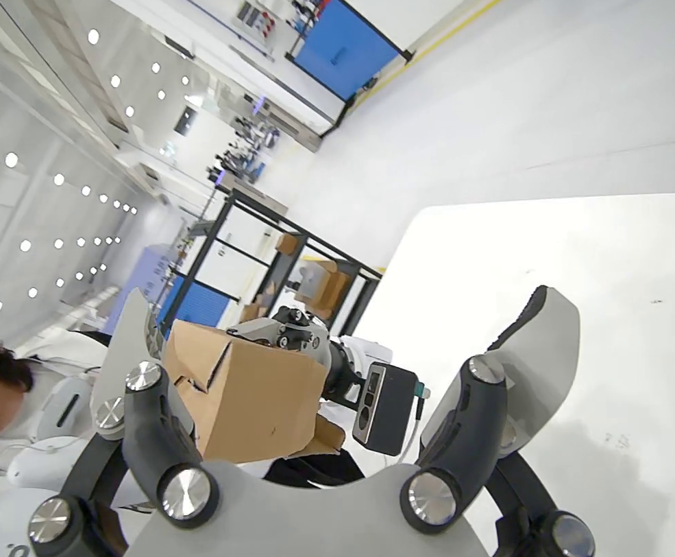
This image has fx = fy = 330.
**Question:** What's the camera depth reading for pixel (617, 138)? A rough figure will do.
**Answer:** Depth: 1.3 m.

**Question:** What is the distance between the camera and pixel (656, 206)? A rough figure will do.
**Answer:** Approximately 0.4 m.

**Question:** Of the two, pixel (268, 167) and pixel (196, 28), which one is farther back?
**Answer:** Pixel (268, 167), it's more distant.

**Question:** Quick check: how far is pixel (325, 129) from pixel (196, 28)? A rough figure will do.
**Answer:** ~2.1 m

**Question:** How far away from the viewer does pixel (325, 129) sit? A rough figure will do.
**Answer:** The camera is 5.0 m from pixel (325, 129).

